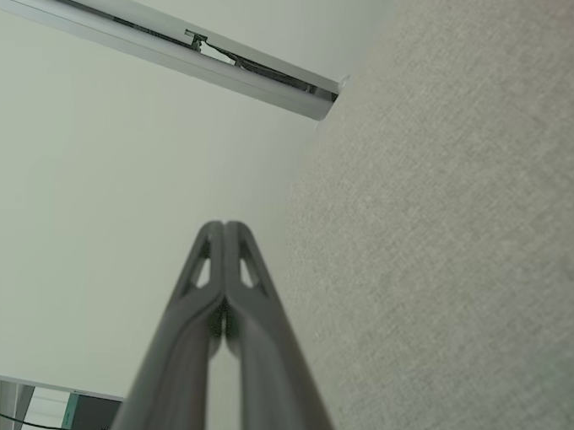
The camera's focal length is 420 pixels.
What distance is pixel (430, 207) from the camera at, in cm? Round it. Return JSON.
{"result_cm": 21}
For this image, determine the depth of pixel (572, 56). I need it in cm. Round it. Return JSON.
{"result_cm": 17}
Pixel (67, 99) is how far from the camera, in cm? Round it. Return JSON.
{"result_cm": 63}
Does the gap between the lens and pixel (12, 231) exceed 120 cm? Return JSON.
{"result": false}
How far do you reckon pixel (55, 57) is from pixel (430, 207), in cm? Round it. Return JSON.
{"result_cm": 62}
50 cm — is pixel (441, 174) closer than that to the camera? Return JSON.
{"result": true}
